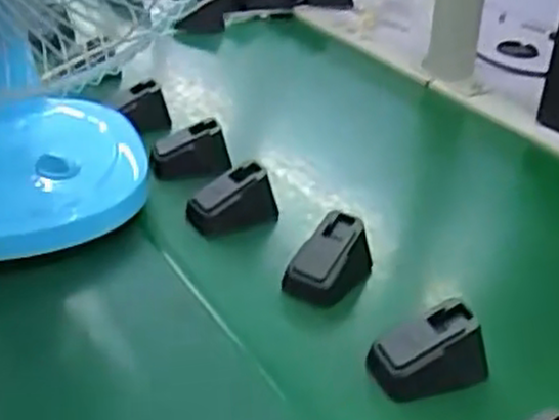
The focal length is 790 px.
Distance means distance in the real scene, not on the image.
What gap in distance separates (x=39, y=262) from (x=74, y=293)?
0.121 feet

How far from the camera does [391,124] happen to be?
0.946 metres

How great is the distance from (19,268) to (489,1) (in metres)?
0.754

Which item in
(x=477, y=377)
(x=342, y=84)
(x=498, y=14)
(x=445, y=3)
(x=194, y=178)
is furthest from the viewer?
(x=498, y=14)

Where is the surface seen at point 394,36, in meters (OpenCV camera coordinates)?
(0.149, -0.225, 1.014)

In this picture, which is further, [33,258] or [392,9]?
[392,9]

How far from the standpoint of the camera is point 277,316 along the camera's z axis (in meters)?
0.555

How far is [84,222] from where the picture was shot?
54.9 centimetres

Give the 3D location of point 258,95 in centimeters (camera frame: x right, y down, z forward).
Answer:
(-2.7, -14.8, 101.7)

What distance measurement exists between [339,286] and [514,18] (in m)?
0.674

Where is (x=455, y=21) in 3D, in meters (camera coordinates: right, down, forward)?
(0.199, -0.214, 0.890)

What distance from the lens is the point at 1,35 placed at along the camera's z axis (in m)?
0.461

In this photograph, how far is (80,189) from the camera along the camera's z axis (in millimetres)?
564

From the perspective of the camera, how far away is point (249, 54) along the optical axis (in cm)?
100.9

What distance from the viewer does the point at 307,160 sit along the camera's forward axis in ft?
3.392

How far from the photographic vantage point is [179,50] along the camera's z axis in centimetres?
99.2

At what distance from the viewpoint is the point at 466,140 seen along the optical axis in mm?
888

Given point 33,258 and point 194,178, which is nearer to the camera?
point 33,258

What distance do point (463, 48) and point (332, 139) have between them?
0.199 metres

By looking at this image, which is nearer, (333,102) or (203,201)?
(203,201)

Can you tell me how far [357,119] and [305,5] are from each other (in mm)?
213

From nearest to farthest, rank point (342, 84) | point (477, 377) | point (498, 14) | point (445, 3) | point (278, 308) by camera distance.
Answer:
1. point (477, 377)
2. point (278, 308)
3. point (445, 3)
4. point (342, 84)
5. point (498, 14)
